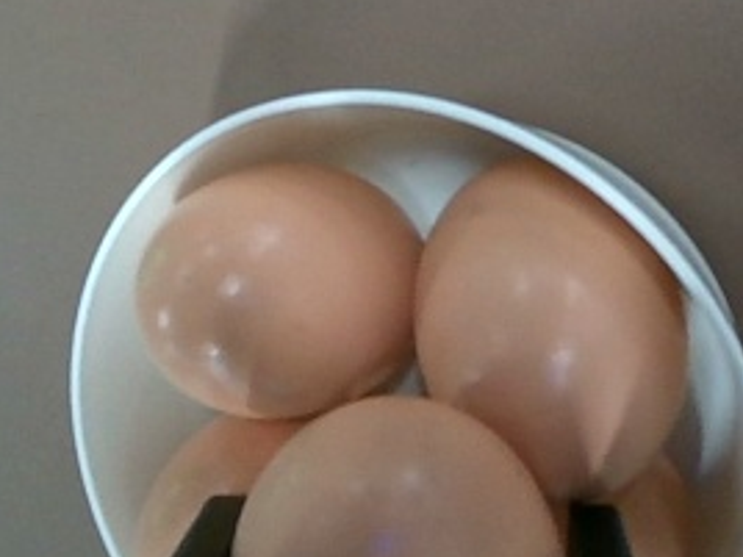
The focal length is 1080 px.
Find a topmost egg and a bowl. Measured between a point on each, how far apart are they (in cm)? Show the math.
Topmost egg: pixel (550, 308), depth: about 14.3 cm
Bowl: pixel (414, 148), depth: about 16.8 cm
Offset across the image: about 2.9 cm
Depth offset = 16.8 - 14.3 = 2.5 cm
Straight-line distance = sqrt(offset across the image^2 + depth offset^2) = sqrt(2.9^2 + 2.5^2) = 3.8 cm
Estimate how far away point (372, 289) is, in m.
0.16
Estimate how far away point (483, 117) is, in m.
0.15
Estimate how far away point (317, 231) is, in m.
0.15
